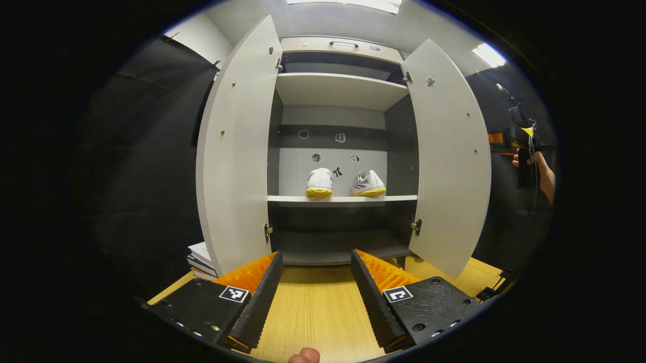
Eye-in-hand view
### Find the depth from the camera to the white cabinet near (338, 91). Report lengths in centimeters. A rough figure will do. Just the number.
51

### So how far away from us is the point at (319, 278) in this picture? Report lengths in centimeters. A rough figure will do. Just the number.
45

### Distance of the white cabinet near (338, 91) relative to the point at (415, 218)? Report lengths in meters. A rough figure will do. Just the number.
0.56

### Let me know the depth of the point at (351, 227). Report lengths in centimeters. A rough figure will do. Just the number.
65

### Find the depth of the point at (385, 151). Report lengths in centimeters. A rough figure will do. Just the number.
69

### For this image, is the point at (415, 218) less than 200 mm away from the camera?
No

